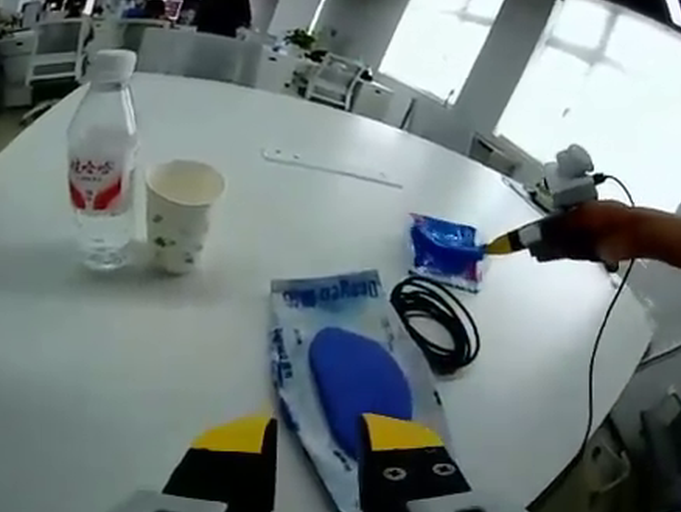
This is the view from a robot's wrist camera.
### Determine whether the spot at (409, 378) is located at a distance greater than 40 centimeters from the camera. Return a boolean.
False

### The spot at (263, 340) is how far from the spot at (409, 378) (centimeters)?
12.2

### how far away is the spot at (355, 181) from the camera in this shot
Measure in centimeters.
57.1

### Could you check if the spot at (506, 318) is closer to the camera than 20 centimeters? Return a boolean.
False

